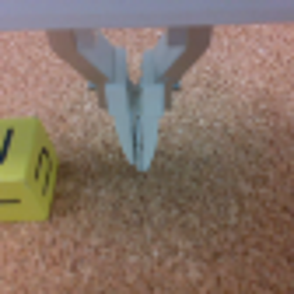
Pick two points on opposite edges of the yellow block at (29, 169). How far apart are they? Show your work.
Real size ≈ 4.6 cm
Endpoints: (29, 117), (29, 218)
Size in pixels = 218 − 117 = 101 px
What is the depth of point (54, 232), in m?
0.17
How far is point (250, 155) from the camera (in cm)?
18.9
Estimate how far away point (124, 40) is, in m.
0.25
